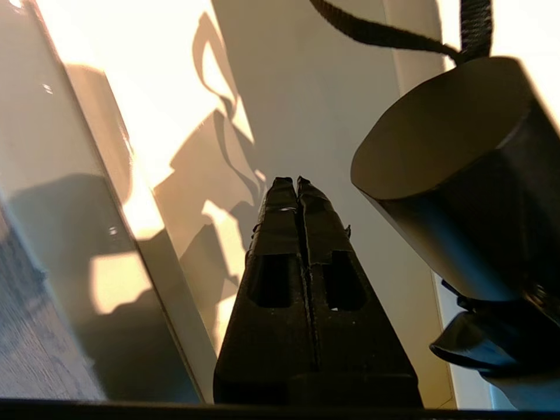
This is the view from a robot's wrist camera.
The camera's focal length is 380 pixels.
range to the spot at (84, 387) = 47.9 centimetres
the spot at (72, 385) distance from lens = 47.1 centimetres
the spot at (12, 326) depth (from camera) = 42.9 centimetres
